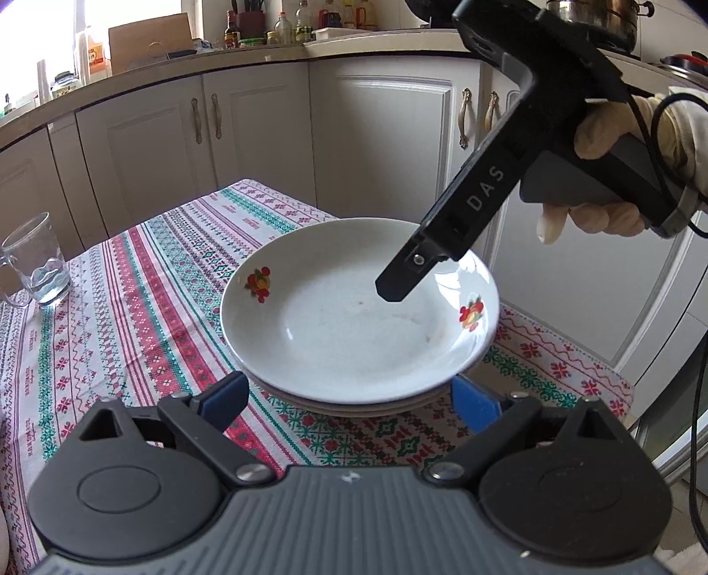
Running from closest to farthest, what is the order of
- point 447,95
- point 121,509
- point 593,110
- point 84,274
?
point 121,509 < point 593,110 < point 84,274 < point 447,95

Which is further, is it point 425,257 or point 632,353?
point 632,353

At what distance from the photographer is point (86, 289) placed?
304mm

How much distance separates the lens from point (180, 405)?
0.088 metres

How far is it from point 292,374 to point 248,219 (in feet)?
0.895

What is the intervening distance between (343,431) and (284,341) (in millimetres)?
74

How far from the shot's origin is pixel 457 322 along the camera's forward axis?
21.1 cm

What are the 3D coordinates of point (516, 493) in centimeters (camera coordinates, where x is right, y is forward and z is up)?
(3.1, 4.8, -3.7)

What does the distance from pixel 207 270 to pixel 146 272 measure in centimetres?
8.3

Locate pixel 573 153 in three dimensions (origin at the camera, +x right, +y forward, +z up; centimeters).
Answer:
(10.7, 12.0, 6.9)

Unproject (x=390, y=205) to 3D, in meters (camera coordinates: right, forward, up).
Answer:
(0.119, 0.970, 0.280)

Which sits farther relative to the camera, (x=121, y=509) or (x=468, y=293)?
(x=468, y=293)

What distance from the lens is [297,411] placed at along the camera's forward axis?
0.635ft

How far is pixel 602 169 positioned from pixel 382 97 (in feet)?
2.683

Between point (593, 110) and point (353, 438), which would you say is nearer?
point (593, 110)

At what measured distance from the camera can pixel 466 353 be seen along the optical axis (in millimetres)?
179

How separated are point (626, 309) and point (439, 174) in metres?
0.564

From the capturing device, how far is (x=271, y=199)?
43.8 cm

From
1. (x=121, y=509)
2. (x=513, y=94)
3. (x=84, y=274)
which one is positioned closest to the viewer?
(x=121, y=509)

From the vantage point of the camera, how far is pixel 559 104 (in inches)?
3.83

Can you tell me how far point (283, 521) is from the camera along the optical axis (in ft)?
0.149

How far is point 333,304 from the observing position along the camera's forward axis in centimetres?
24.7

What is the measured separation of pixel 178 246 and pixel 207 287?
0.111m
